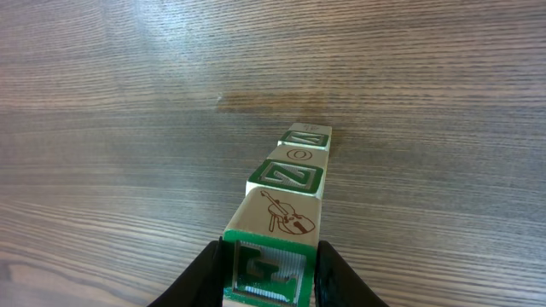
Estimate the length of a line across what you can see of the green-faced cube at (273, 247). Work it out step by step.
True size ≈ 2.9 cm
Edge pixels: (223, 241), (315, 253)
Apparent size = √((315 - 223)² + (253 - 241)²) = 93 px
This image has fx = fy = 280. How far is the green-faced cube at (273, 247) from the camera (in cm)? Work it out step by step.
Distance from the camera = focal length × true size / apparent size = 280 × 2.9 / 93 = 8.7 cm
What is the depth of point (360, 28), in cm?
19.4
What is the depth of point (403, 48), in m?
0.19
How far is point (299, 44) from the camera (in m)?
0.21
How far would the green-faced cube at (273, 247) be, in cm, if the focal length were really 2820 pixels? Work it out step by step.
Distance from the camera = focal length × true size / apparent size = 2820 × 2.9 / 93 = 87.9 cm
